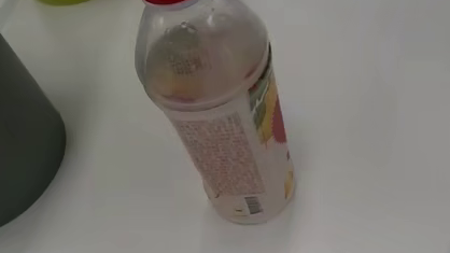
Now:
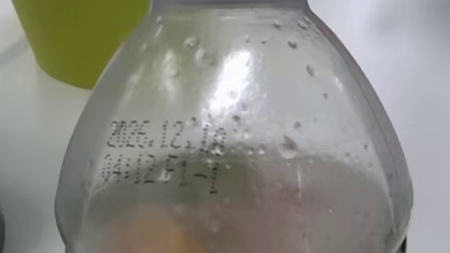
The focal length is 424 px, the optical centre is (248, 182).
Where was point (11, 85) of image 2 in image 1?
[23, 21]
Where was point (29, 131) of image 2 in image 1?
[50, 49]
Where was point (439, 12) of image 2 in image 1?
out of view
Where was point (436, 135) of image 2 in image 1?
out of view
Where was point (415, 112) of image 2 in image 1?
out of view
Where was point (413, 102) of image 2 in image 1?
out of view
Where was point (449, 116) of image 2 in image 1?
out of view
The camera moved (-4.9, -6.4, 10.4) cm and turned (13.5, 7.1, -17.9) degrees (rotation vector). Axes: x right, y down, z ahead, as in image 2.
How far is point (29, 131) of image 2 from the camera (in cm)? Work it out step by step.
Same point in image 1: (50, 49)
Lens distortion: small
Without the rotation = (50, 49) rotated by (-13.5, -7.1, 17.9) degrees = (34, 85)
Parallax in y = 85 - 131 = -46 px
Pixels from centre = 85 - 182 = -97 px
Depth = (focal length * move down - pixels from centre * move ahead) / parallax = (424 * (-6.4) - (-97) * 10.4) / (-46) = (-2713.6 - (-1008.8)) / (-46) = -1704.8 / (-46) = 37.1 cm
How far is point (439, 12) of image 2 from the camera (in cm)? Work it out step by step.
Same point in image 1: out of view, so can't triangulate
Depth ≈ 58.4 cm
